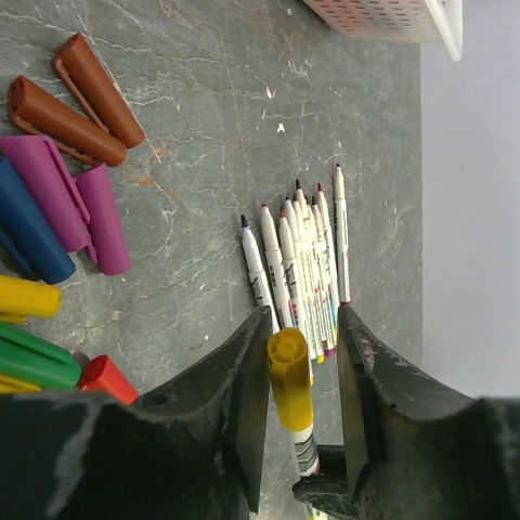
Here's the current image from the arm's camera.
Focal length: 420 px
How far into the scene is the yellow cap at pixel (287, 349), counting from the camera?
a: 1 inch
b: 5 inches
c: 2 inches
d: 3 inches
b: 5 inches
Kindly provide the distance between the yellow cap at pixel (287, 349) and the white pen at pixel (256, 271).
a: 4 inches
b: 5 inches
b: 5 inches
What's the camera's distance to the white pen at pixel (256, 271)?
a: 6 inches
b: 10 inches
b: 10 inches
